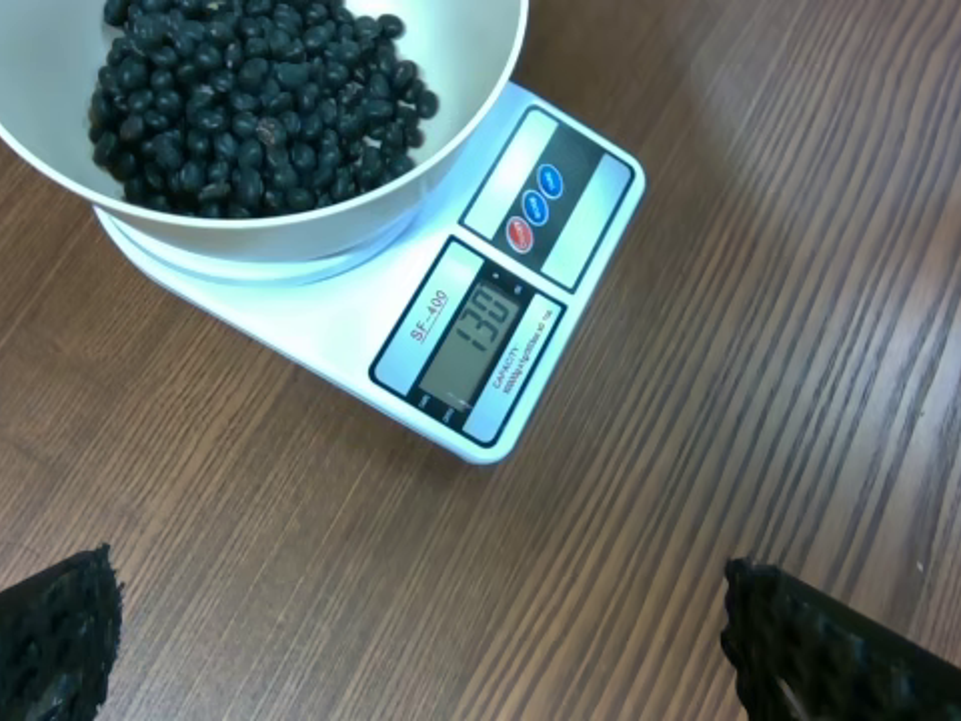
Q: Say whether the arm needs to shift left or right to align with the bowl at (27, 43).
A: Left.
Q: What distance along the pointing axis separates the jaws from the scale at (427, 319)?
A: ~6.4 in.
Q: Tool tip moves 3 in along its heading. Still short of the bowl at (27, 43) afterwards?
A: Yes.
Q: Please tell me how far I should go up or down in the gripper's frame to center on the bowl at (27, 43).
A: 2.9 in up.
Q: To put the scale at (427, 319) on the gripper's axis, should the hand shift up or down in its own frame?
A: Down.
